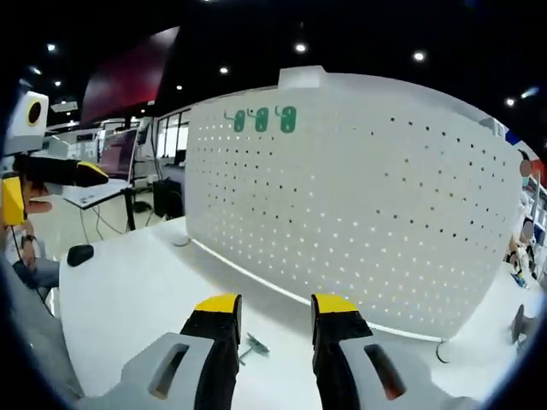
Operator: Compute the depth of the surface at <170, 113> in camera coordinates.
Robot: Approximately 505.2 centimeters.
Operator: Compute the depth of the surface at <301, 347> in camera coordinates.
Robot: Approximately 21.3 centimeters.
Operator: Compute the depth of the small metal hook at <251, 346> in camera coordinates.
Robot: Approximately 20.8 centimeters.
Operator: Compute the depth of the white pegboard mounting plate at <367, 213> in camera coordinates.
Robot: Approximately 22.5 centimeters.
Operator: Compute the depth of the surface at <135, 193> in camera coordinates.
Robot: Approximately 324.8 centimeters.
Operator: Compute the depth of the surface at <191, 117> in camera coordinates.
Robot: Approximately 38.2 centimeters.
